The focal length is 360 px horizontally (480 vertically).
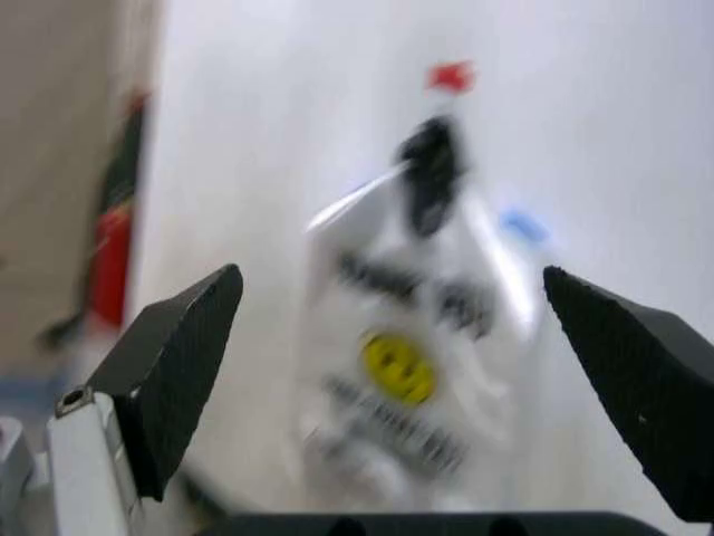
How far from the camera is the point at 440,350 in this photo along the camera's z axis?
0.46 m

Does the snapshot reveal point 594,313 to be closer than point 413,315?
Yes

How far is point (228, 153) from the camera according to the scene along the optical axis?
74.9 centimetres

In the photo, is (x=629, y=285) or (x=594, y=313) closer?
(x=594, y=313)

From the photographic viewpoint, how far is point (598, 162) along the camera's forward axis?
0.42 meters

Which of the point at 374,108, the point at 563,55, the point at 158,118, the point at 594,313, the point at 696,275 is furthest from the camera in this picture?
the point at 158,118

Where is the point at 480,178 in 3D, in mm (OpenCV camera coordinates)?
(169, -93, 484)

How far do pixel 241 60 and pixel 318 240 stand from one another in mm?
390

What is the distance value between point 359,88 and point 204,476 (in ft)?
2.13

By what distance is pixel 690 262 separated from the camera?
0.37 meters

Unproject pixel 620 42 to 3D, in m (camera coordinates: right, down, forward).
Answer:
(0.304, -0.194, 0.409)

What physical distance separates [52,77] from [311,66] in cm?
173.8

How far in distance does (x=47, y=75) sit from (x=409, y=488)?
2.12 meters

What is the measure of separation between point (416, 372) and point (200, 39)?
0.73 m

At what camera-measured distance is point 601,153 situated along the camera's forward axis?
415 millimetres

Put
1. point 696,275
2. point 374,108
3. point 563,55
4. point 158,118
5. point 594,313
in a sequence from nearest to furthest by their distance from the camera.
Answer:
point 594,313
point 696,275
point 563,55
point 374,108
point 158,118

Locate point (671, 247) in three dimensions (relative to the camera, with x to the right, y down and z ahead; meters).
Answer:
(0.336, -0.019, 0.381)

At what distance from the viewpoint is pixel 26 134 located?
1.66 meters

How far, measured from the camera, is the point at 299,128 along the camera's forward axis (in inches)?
25.66

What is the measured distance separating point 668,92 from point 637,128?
3.7cm

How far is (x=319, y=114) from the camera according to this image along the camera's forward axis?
0.63 metres

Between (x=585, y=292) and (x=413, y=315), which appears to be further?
(x=413, y=315)

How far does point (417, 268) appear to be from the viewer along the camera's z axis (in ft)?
1.60
